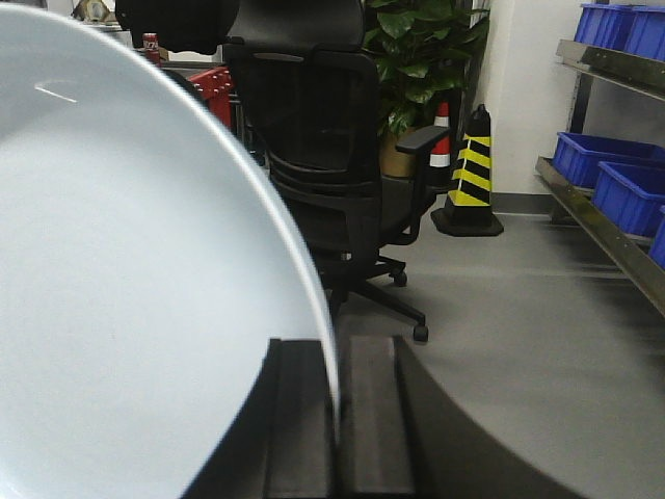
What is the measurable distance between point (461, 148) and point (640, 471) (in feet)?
5.328

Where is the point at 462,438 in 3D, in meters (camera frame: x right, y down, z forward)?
(0.019, 0.030, 0.076)

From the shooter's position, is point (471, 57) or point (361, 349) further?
point (471, 57)

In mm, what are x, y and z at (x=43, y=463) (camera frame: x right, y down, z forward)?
(-94, 75, 168)

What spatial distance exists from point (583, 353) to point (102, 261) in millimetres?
1840

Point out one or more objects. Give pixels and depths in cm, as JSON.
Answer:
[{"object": "shelf", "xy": [608, 244], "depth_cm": 181.5}, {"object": "pale bluish-white plate", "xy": [126, 282], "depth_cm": 16.6}]

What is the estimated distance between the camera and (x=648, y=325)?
6.142 feet

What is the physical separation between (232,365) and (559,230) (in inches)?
108.36

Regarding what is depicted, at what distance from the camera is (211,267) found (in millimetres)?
159

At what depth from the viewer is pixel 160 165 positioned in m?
0.152

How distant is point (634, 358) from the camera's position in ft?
5.588

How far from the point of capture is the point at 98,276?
16.7 cm

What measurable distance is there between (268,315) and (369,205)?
4.433 ft

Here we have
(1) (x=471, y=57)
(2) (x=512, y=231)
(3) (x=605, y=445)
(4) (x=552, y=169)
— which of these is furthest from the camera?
(1) (x=471, y=57)

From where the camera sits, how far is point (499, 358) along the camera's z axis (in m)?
1.690

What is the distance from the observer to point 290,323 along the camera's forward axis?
0.486 feet

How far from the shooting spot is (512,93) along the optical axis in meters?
2.568

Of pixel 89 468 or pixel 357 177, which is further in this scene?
pixel 357 177
